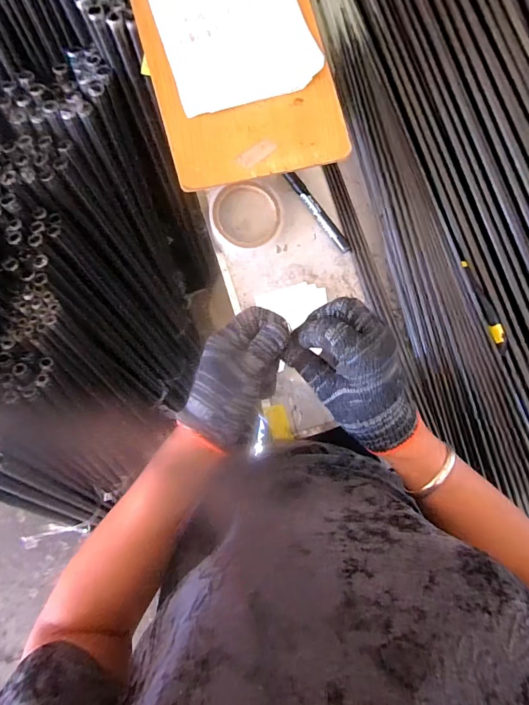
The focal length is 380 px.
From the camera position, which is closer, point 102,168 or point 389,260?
point 389,260

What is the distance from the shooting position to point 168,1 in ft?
1.323

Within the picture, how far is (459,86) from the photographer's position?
521 mm

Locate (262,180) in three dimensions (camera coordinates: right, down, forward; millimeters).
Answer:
(-3, -232, 515)

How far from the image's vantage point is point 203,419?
1.024ft

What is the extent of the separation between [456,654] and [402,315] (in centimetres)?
39.8

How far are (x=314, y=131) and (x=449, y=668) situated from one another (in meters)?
0.461

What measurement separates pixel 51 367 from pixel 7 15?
0.482 metres

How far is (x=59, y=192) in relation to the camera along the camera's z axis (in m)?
0.596

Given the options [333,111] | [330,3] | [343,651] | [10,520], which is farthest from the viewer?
[10,520]

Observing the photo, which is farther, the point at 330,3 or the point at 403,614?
the point at 330,3

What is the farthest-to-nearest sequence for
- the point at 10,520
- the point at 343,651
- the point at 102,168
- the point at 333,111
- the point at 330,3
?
the point at 10,520
the point at 102,168
the point at 330,3
the point at 333,111
the point at 343,651

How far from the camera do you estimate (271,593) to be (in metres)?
0.220

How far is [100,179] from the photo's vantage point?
0.650 meters

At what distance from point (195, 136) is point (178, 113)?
2.9 cm

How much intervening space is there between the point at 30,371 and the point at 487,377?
63.5 cm

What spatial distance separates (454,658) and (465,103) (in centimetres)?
61.6

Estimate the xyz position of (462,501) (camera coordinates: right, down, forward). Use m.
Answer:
(0.174, 0.131, 0.335)

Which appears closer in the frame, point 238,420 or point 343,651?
point 343,651

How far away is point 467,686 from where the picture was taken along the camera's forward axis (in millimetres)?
182

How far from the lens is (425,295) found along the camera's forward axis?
514mm

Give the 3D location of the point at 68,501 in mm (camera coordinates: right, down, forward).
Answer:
(-360, 273, 702)

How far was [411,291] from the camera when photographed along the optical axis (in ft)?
1.691
